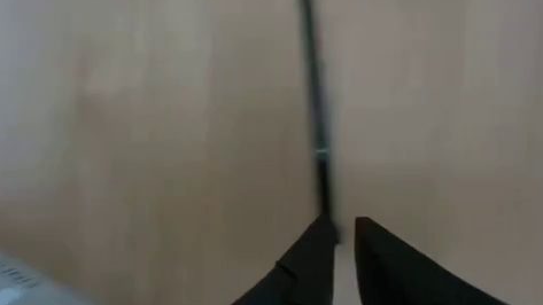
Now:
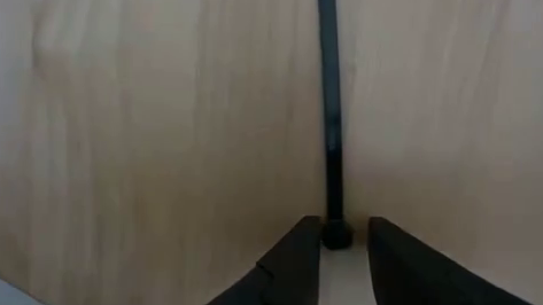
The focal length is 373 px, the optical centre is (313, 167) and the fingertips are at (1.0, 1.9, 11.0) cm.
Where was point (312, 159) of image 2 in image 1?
[306, 170]
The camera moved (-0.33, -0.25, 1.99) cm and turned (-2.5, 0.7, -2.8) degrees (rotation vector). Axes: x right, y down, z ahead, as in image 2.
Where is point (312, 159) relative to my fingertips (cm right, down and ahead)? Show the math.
Same point in image 1: (306, 170)
Lens distortion: small
Corrected for the turn = (306, 170) rotated by (2.5, -0.7, 2.8) degrees = (302, 153)
Disparity in x = 302 − 312 = -10 px
Pixels from centre = 302 − 313 = -11 px
Depth = (focal length × move right − pixels from centre × move ahead) / disparity = (373 × (-0.33) − (-11) × 1.99) / (-10) = (-123.09 − (-21.89)) / (-10) = -101.2 / (-10) = 10.1 cm
Right of the camera = (x − centre x) × depth / focal length = (312 − 313) × 10.1 / 373 = 0.0 cm
Down from the camera = (y − centre y) × depth / focal length = (159 − 167) × 10.1 / 373 = -0.2 cm
From the fingertips = (right, down, depth) − fingertips = (0.0, -0.2, 10.1) − (1.0, 1.9, 11.0) = (-1.0, -2.1, -0.9) cm
Between the fingers? no
